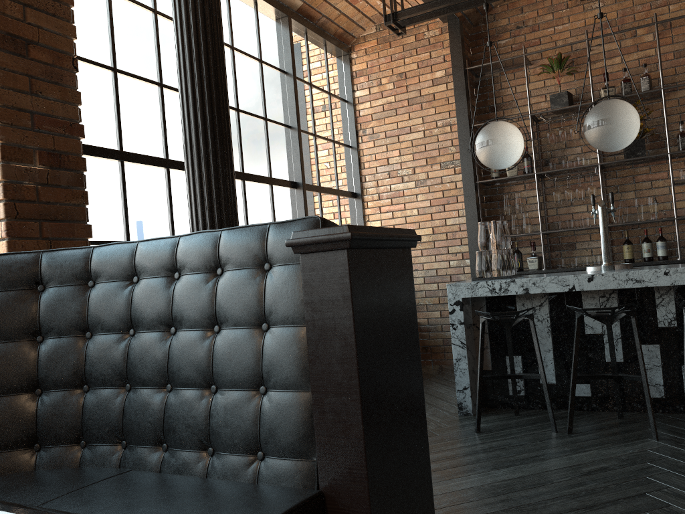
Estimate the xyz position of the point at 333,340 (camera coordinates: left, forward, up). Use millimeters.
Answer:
(23, 1480, -209)

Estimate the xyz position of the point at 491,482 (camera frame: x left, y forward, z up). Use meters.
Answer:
(-0.70, 2.77, -1.05)

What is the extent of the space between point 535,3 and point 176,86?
390cm

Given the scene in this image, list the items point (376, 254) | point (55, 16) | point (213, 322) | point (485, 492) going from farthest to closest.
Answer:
point (55, 16) → point (485, 492) → point (213, 322) → point (376, 254)

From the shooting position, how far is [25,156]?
287cm

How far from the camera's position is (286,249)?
168 cm

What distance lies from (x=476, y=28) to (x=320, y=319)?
18.5ft

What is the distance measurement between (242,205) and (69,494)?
3.28 m

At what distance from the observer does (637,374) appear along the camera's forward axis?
12.2 feet

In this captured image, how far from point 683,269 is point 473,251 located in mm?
2607

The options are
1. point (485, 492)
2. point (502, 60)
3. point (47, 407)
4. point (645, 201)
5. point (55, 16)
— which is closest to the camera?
point (47, 407)

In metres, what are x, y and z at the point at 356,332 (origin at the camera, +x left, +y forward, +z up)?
(-0.03, 1.46, -0.18)

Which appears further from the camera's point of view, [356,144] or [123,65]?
[356,144]

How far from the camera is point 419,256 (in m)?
6.23

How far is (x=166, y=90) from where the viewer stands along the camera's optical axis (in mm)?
4058

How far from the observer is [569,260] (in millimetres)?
5622

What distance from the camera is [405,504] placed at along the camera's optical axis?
1.63 m

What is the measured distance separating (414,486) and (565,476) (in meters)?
1.42

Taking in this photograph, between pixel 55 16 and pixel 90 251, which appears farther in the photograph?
pixel 55 16

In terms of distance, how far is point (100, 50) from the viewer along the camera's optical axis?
359 cm

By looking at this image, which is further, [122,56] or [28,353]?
[122,56]

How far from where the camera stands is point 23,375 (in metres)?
1.94

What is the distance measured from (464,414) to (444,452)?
794 millimetres
